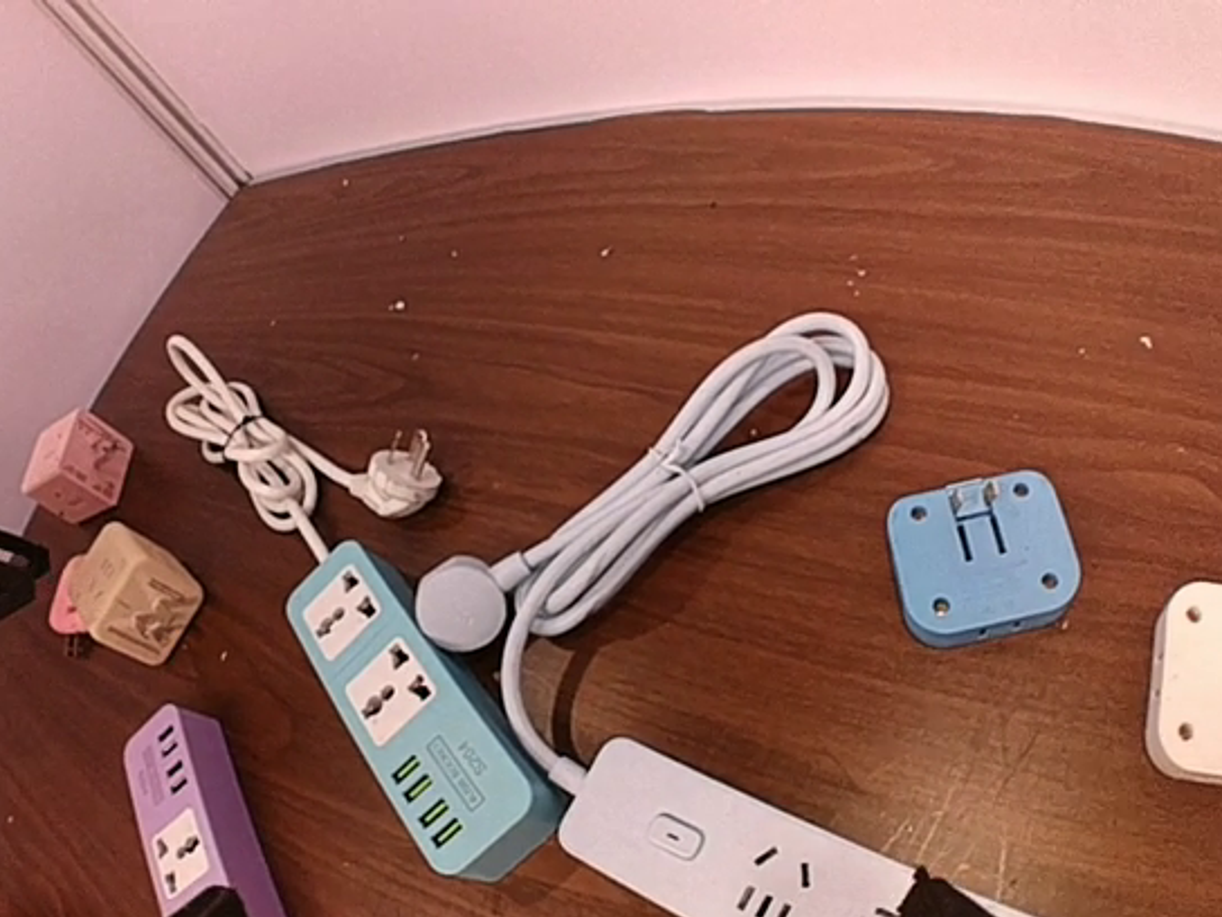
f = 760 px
**Select the object that is smaller in real life: the blue adapter at [980, 560] or the round plug.**
the round plug

**Looking at the picture, is the blue adapter at [980, 560] down or up from the pale blue strip? Just say which.**
up

**To get the round plug over to the blue adapter at [980, 560], would it have to go right or left in the image?**
right

**Against the white adapter at [1216, 686], is the pale blue strip nearer to or farther from the camera? Reply closer or farther.**
farther

**Moving the white adapter at [1216, 686] toward the blue adapter at [980, 560]: is that a move to the left or to the right in this view?**
left

**From the camera's view, to reach the blue adapter at [980, 560], which way must the pale blue strip travel horizontally?**
right

